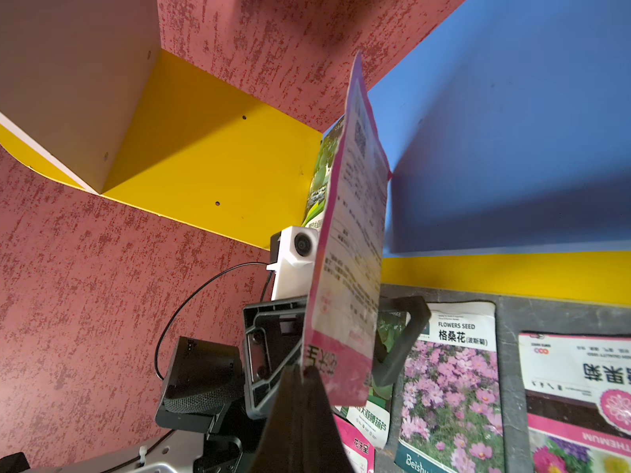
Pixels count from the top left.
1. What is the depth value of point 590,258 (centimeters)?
About 22 centimeters.
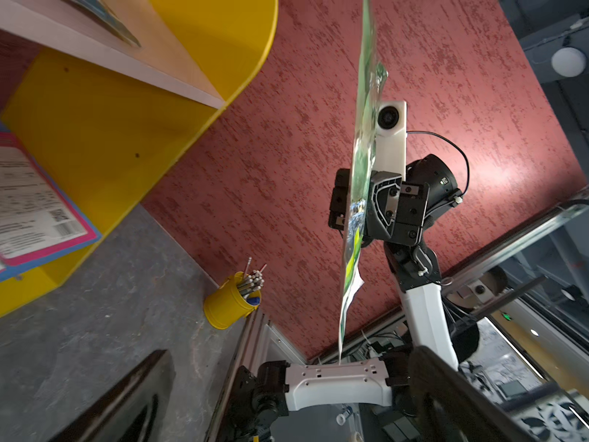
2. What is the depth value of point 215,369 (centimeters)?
About 56 centimeters.
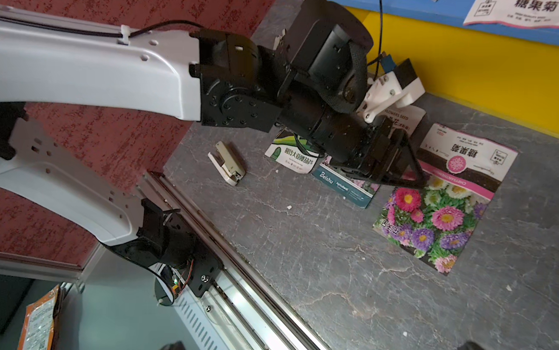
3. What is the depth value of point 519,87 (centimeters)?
About 35 centimeters.
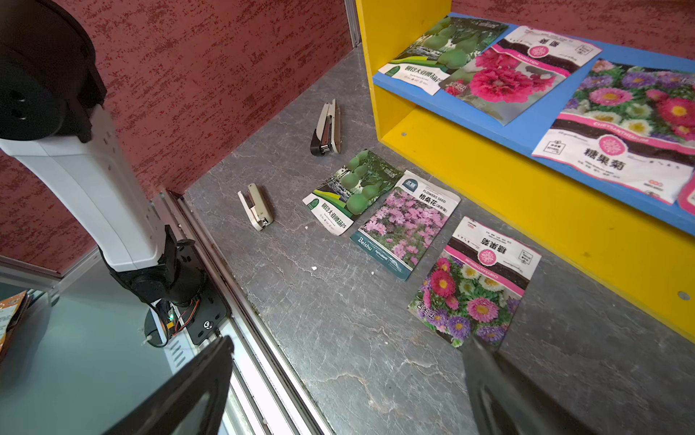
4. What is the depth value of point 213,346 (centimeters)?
About 9 centimeters.
